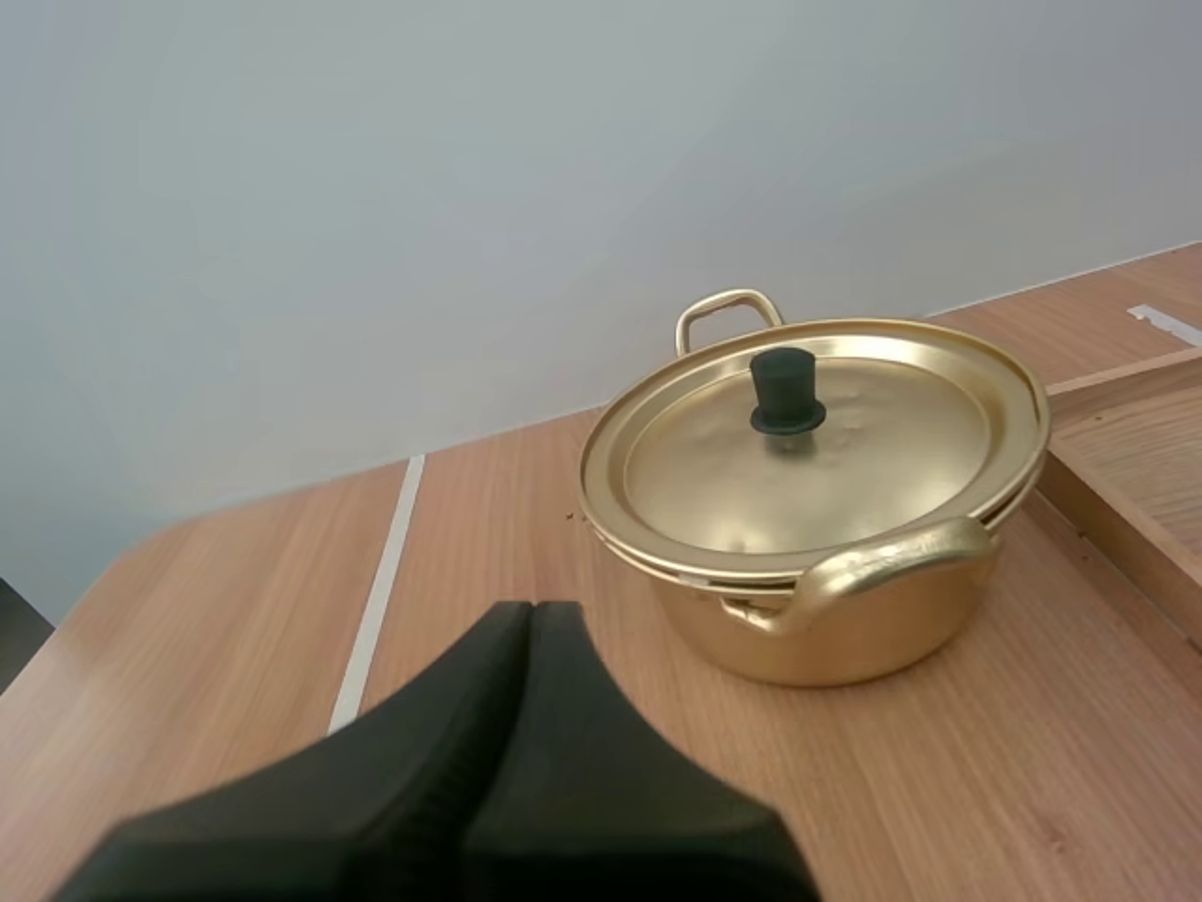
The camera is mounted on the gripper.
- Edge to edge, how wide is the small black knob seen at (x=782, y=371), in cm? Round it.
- Something like 2 centimeters.
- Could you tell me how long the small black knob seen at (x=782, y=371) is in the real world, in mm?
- 32 millimeters or so.
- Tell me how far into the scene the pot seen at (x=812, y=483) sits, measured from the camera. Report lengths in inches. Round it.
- The pot seen at (x=812, y=483) sits about 9 inches away.
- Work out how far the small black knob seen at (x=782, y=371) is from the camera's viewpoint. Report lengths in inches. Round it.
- Its depth is about 10 inches.
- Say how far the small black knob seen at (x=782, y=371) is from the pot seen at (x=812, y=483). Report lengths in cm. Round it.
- Around 4 centimeters, point to point.
